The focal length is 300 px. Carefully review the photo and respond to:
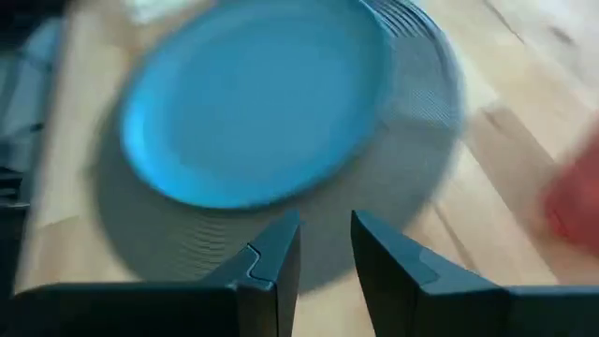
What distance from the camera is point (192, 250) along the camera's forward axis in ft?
0.764

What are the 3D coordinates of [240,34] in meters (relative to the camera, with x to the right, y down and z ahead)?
(-0.069, -0.155, 0.346)

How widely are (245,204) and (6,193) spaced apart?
280 millimetres

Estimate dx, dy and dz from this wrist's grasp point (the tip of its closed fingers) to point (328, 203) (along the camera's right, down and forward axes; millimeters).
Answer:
(10, 7, 119)

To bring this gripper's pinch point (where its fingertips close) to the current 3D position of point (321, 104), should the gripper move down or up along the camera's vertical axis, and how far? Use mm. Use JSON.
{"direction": "up", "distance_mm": 77}

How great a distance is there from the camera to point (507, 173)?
0.211m

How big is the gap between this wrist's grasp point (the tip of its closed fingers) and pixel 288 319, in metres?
0.041

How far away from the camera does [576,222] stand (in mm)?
171

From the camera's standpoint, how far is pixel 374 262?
0.082m

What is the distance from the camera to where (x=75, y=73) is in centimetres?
41.4

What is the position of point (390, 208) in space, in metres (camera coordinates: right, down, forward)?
(0.064, 0.027, 0.215)

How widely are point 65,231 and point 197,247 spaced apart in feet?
0.508

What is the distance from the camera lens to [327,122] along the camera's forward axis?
0.854 ft

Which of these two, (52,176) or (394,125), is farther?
(52,176)

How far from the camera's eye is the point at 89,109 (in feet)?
1.214

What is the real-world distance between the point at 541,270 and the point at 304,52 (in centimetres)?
25.9

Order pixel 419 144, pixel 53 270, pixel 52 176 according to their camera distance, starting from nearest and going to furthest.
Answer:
pixel 419 144 → pixel 53 270 → pixel 52 176

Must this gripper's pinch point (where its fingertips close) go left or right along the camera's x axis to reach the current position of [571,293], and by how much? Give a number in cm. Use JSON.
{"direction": "right", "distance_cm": 2.1}

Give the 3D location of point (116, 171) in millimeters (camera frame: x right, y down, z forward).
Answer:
(-182, 2, 299)

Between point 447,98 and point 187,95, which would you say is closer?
point 447,98

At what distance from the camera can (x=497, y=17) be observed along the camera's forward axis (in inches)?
10.74

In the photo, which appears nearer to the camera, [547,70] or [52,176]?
[547,70]

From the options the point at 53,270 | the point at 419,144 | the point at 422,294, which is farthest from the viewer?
the point at 53,270

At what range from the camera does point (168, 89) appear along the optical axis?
0.327 m

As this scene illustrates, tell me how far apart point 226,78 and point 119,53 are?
20.0cm

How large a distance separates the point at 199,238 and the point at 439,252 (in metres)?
0.174

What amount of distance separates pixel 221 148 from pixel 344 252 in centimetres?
14.3
